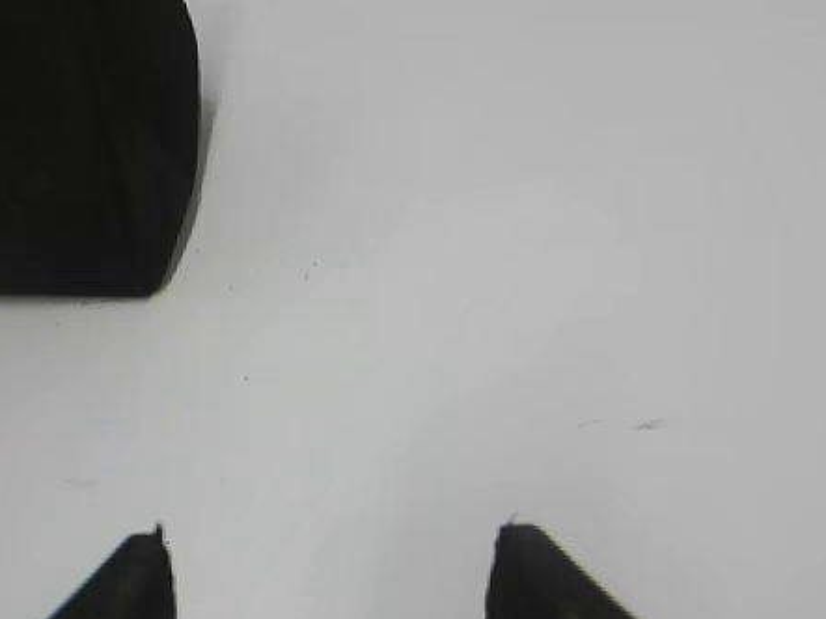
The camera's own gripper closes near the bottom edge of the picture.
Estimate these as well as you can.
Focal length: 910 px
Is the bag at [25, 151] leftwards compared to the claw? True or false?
true
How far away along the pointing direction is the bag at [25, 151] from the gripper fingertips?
27.2 cm
